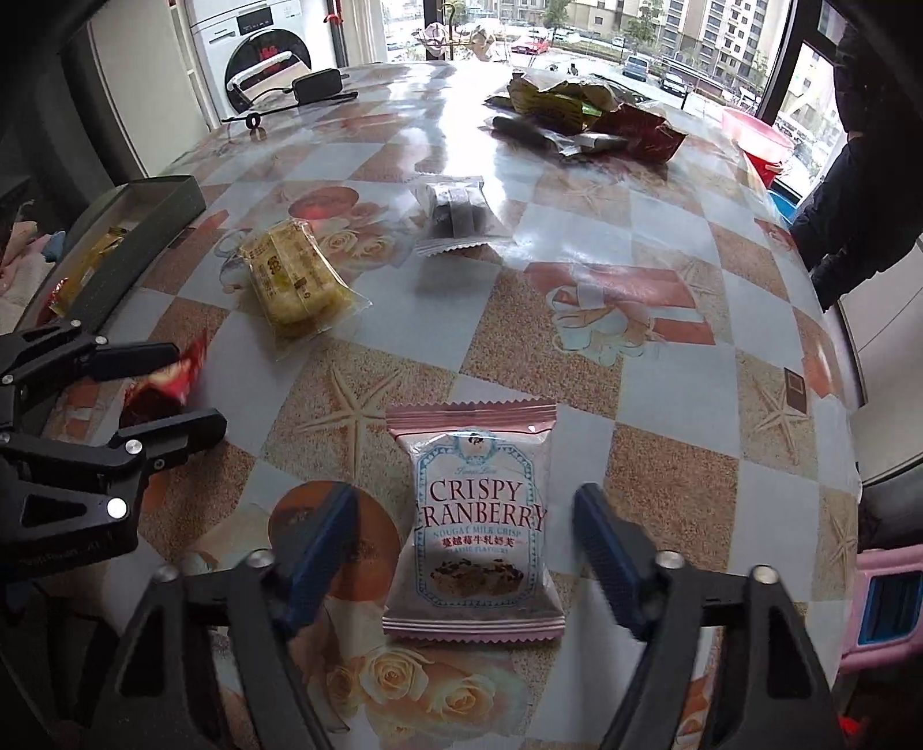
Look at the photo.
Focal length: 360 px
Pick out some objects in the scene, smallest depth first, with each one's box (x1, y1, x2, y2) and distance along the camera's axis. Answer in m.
1. pink cranberry snack packet: [382, 400, 565, 642], 0.095 m
2. yellow wrapped snack: [239, 219, 370, 341], 0.145 m
3. clear wrapped dark snack: [414, 175, 511, 256], 0.157 m
4. crumpled snack wrapper: [508, 72, 686, 164], 0.220 m
5. crumpled snack wrapper: [486, 113, 628, 159], 0.230 m

